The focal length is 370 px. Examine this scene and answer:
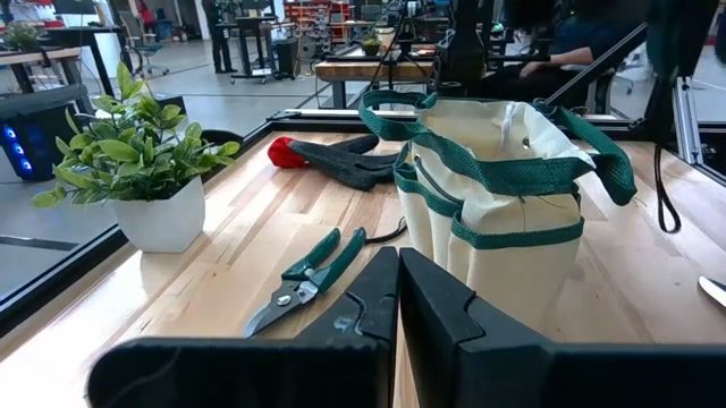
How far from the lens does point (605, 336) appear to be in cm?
28.1

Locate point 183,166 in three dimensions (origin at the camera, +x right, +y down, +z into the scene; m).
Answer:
(-0.185, -0.042, 0.371)

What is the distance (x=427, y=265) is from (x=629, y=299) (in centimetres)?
31.5

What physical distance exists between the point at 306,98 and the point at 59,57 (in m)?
1.792

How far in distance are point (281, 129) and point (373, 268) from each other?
744 mm

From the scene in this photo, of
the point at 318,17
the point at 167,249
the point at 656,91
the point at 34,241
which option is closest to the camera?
the point at 167,249

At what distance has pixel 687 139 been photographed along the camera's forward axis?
1.862 ft

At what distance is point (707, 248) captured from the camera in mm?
374

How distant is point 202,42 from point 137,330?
197.81 inches

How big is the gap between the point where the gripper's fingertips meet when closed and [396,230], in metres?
0.311

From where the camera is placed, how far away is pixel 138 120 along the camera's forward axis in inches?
13.80

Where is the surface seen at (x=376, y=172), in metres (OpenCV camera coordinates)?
(0.015, -0.050, 0.540)

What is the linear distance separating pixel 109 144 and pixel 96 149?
38 mm

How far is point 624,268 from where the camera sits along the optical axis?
0.353 meters

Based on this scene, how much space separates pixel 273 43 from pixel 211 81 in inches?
34.94

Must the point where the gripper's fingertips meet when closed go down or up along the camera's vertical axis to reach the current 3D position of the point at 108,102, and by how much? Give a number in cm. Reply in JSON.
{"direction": "up", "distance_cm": 12.0}

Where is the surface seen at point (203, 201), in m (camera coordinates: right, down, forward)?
(-0.185, -0.007, 0.418)

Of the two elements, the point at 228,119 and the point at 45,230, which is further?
the point at 228,119

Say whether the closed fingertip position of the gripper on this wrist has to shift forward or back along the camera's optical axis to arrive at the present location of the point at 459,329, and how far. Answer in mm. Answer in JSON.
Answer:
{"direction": "back", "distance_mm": 48}

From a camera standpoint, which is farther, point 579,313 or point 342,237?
point 342,237

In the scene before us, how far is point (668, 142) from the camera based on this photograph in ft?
2.089

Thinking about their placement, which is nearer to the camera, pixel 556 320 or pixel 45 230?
pixel 556 320

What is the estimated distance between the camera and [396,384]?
0.248 metres

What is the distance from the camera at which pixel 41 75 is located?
2908 mm

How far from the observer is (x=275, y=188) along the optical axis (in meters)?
0.529

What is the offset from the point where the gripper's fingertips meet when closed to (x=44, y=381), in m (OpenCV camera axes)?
(-0.238, 0.105, 0.148)

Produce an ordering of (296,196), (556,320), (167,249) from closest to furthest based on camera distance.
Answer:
(556,320) < (167,249) < (296,196)
